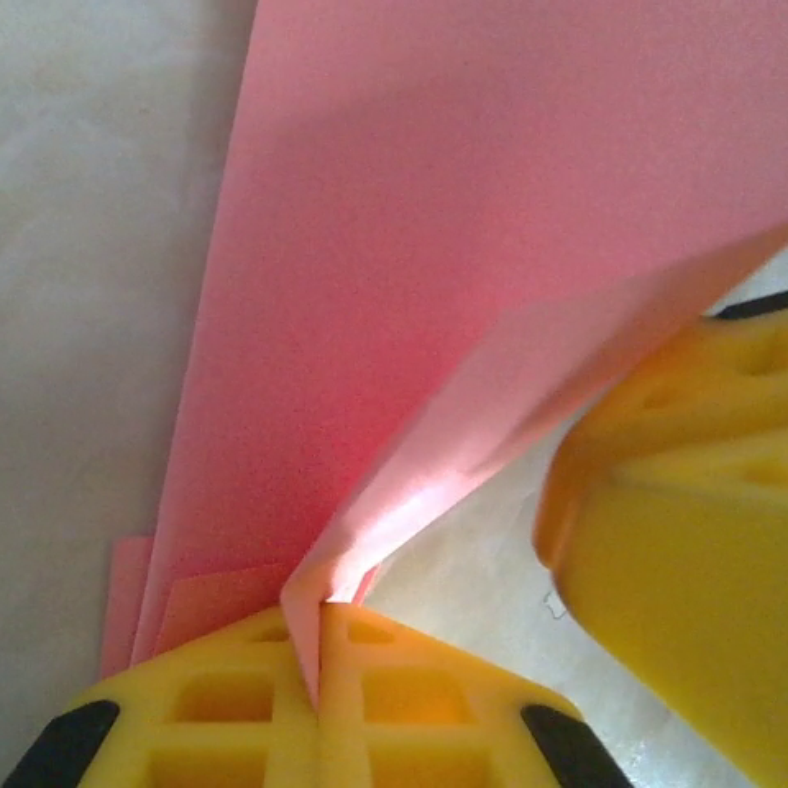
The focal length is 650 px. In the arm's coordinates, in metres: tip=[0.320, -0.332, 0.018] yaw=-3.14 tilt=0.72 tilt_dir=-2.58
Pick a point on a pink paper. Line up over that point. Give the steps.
Pink paper: at (450, 168)
Going straight down, the gripper lands at: (306, 627)
Error right in the image ≈ 0.016 m
Error up in the image ≈ 0.067 m
Image right, in the arm's axes = (cos(yaw), sin(yaw)) = (cos(-3.14), sin(-3.14)) = (-1.000, -0.002)
Image up, in the arm's axes = (-sin(yaw), cos(yaw)) = (0.002, -1.000)
Move = error right · image right + error up · image up = 0.016 · (-1.000, -0.002) + 0.067 · (0.002, -1.000) = (-0.016, -0.067) m
New position = tip + move = (0.320, -0.332) + (-0.016, -0.067) = (0.304, -0.399) m
Length of the move = √((-0.016)² + (-0.067)²) = 0.069 m
Lined up before moving (within 0.02 m)? 0.069 ≥ 0.02, so no
